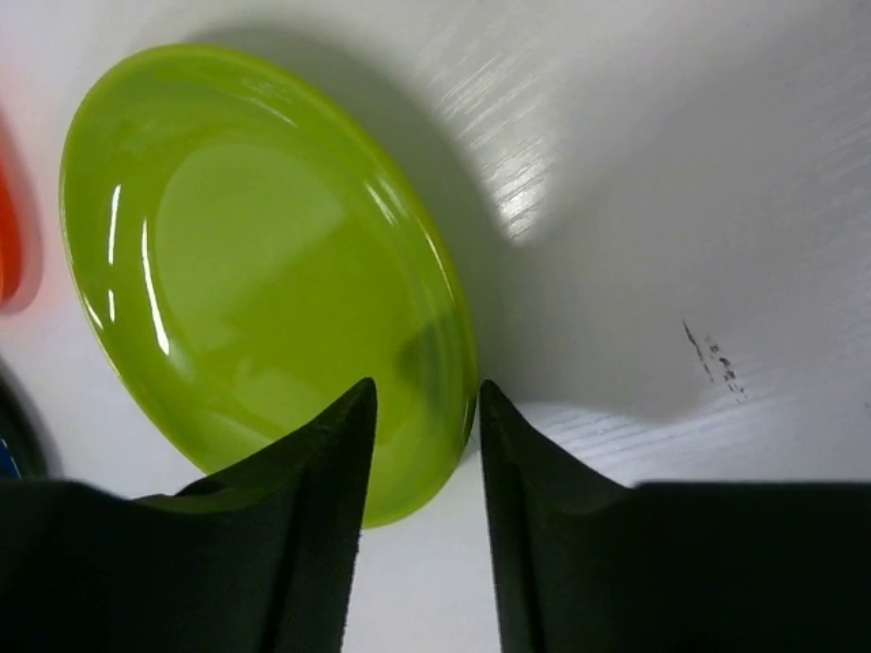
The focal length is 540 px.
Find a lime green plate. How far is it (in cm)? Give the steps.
Position in the image: (261, 265)
Edges: (130, 57), (405, 514)
Span in pixels = sqrt((405 - 130)**2 + (514 - 57)**2) = 533 px
True span ~ 14.4 cm
Distance from the camera = focal length * true span / span in pixels = 540 * 14.4 / 533 = 14.6 cm
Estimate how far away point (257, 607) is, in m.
0.06
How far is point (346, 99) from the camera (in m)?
0.13
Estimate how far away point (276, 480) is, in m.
0.08
